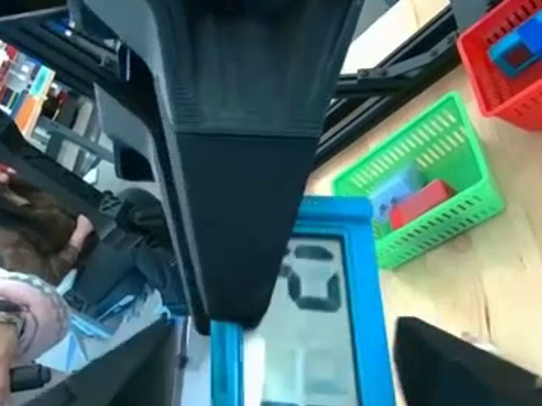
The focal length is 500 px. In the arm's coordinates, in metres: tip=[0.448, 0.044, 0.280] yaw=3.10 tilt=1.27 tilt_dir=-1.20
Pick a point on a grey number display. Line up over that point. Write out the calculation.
Grey number display: at (311, 367)
Where the gripper would land: (292, 339)
Gap right in the picture: about 0.006 m
Gap up in the picture: about -0.010 m
Picture right, in the arm's axes = (cos(yaw), sin(yaw)) = (cos(3.10), sin(3.10)) = (-0.999, 0.042)
Picture up, in the arm's axes = (-sin(yaw), cos(yaw)) = (-0.042, -0.999)
Move = gap right * picture right + gap up * picture up = 0.006 * (-0.999, 0.042) + (-0.010) * (-0.042, -0.999) = (-0.006, 0.010) m
New position = tip + move = (0.448, 0.044) + (-0.006, 0.010) = (0.442, 0.054) m
Length of the move = sqrt((-0.006)^2 + 0.010^2) = 0.012 m
Already lined up (within 0.02 m)? 0.012 < 0.02, so yes
